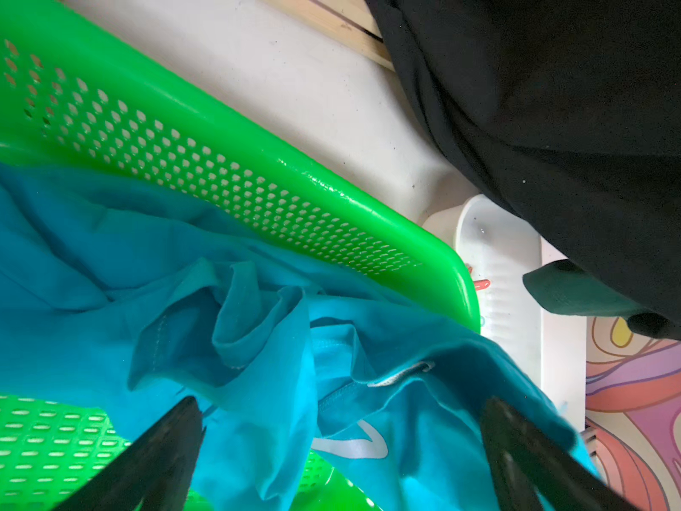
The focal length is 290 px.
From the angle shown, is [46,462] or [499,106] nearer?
[46,462]

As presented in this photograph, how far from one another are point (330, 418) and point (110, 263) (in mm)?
144

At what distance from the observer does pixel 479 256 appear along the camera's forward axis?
15.17 inches

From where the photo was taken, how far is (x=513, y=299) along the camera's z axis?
1.217 feet

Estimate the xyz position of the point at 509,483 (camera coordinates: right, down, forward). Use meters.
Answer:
(0.048, 0.060, 0.082)

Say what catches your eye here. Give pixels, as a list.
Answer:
- turquoise t-shirt [237,288]

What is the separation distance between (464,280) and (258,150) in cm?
17.2

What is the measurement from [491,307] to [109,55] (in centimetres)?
42.8

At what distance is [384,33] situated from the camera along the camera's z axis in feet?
0.813

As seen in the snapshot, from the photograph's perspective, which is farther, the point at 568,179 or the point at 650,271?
the point at 568,179

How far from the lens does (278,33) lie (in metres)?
0.246

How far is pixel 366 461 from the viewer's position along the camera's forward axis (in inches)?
7.13

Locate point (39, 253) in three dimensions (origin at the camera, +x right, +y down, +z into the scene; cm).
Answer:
(-13.2, -0.1, 12.3)

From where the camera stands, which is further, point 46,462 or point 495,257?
point 495,257

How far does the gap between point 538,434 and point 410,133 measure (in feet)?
1.019

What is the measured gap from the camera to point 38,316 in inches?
4.94

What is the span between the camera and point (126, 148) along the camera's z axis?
14.9 centimetres

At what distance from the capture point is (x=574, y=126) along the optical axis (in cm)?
20.5
